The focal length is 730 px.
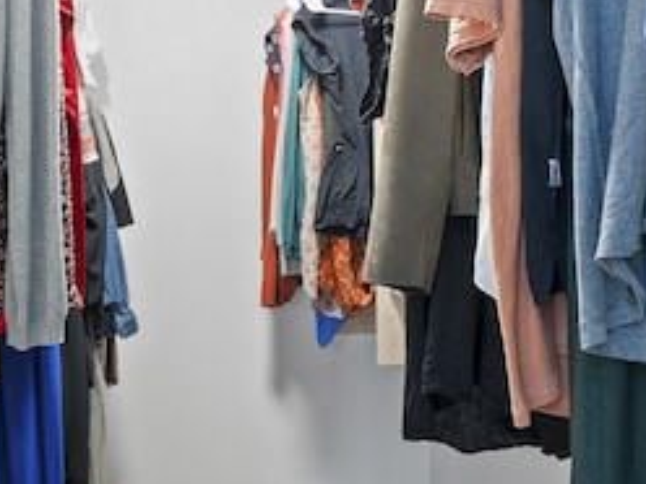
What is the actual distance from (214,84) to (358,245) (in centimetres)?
85

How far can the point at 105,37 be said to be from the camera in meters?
2.12

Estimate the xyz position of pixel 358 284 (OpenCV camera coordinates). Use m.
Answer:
(0.08, 0.10, 1.69)

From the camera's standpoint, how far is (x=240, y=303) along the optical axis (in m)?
2.25

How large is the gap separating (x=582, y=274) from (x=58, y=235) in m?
0.65

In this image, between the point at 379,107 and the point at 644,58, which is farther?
the point at 379,107

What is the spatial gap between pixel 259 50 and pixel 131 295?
84 centimetres

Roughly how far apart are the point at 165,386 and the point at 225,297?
1.04ft

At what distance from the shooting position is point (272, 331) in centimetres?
228

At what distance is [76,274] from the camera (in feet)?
3.92

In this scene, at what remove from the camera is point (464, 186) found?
948mm

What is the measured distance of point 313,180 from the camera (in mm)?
1676

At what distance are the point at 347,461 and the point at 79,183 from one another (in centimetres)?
150

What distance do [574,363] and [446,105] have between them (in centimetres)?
37

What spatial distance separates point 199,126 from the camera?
2200 mm

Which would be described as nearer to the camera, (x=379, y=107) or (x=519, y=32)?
(x=519, y=32)

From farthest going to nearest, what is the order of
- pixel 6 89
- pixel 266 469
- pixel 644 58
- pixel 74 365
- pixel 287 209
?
1. pixel 266 469
2. pixel 287 209
3. pixel 74 365
4. pixel 6 89
5. pixel 644 58

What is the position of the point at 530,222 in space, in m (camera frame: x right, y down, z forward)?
(0.24, -0.02, 0.82)

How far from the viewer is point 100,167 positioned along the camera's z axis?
1478 mm

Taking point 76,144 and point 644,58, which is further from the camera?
point 76,144

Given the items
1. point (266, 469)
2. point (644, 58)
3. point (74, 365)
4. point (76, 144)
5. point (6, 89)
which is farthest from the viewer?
point (266, 469)

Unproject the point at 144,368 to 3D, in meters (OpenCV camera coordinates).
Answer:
(-0.53, 0.38, 2.19)

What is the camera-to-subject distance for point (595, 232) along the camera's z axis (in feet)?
2.38
